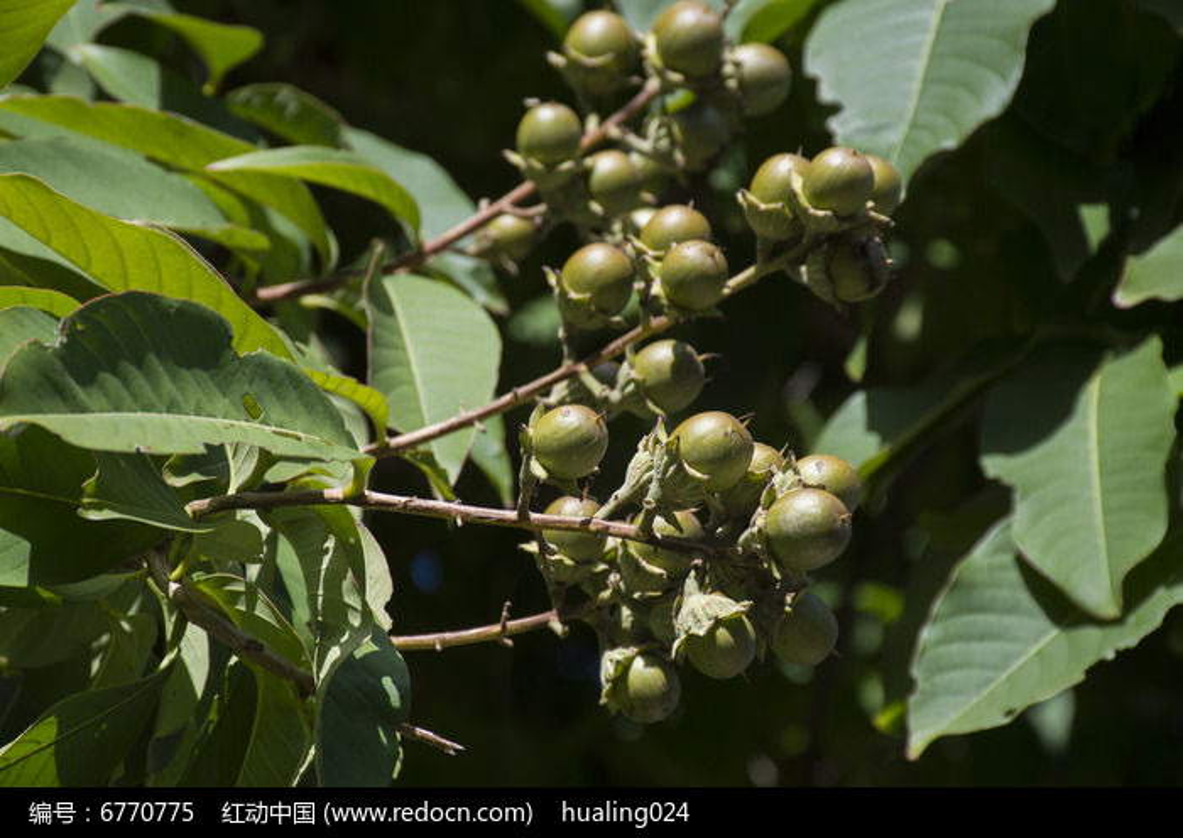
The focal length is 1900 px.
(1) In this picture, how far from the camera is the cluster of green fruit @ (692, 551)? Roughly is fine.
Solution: ~429 mm
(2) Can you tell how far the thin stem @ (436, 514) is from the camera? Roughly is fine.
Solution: ~421 mm
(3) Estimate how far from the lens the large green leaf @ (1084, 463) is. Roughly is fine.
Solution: ~557 mm
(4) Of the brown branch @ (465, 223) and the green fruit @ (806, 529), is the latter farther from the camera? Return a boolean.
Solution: false
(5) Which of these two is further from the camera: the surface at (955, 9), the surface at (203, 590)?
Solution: the surface at (955, 9)
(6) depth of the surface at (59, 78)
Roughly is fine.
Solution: ~614 mm
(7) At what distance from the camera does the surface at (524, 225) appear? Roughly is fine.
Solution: ~570 mm
